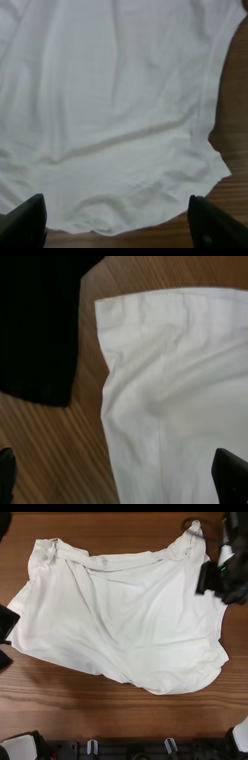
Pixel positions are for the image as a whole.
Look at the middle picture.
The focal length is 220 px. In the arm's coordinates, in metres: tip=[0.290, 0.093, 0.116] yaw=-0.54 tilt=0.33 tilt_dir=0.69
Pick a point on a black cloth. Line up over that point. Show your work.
Black cloth: pixel (19, 325)
Going straight down, the gripper lands at: (100, 395)
Offset right in the picture ≈ -0.065 m
Offset up in the picture ≈ 0.065 m
Picture right, in the arm's axes = (cos(yaw), sin(yaw)) = (cos(-0.54), sin(-0.54)) = (0.858, -0.514)
Picture up, in the arm's axes = (-sin(yaw), cos(yaw)) = (0.514, 0.858)
Move = offset right * picture right + offset up * picture up = -0.065 * (0.858, -0.514) + 0.065 * (0.514, 0.858) = (-0.022, 0.089) m
Target = tip + move = (0.290, 0.093) + (-0.022, 0.089) = (0.268, 0.182) m
Distance to move = sqrt((-0.022)^2 + 0.089^2) = 0.092 m
Lined up to begin with (within 0.02 m)? 0.092 >= 0.02, so no
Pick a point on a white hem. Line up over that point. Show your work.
White hem: pixel (186, 299)
Going straight down, the gripper lands at: (100, 395)
Offset right in the picture ≈ 0.084 m
Offset up in the picture ≈ 0.095 m
Picture right, in the arm's axes = (cos(yaw), sin(yaw)) = (cos(-0.54), sin(-0.54)) = (0.858, -0.514)
Picture up, in the arm's axes = (-sin(yaw), cos(yaw)) = (0.514, 0.858)
Move = offset right * picture right + offset up * picture up = 0.084 * (0.858, -0.514) + 0.095 * (0.514, 0.858) = (0.121, 0.038) m
Target = tip + move = (0.290, 0.093) + (0.121, 0.038) = (0.411, 0.131) m
Distance to move = sqrt(0.121^2 + 0.038^2) = 0.127 m
Lined up to begin with (within 0.02 m)? 0.127 >= 0.02, so no
